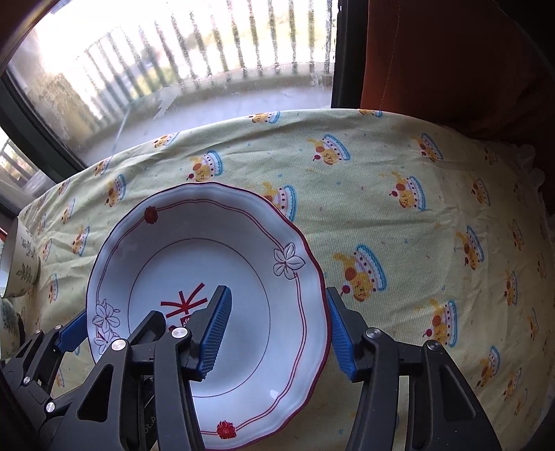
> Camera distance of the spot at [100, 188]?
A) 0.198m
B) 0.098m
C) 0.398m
A)
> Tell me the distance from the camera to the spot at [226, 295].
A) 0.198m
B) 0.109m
B)
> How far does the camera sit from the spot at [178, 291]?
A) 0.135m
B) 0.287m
A)
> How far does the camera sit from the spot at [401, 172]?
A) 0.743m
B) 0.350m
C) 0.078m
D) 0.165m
D)
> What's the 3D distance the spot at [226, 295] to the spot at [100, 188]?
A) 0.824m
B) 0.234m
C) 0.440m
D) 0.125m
B)
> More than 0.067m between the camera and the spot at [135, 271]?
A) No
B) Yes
B)
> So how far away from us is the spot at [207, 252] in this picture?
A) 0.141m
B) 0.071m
A)
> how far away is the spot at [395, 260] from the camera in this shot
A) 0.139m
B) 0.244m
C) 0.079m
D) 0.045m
A)
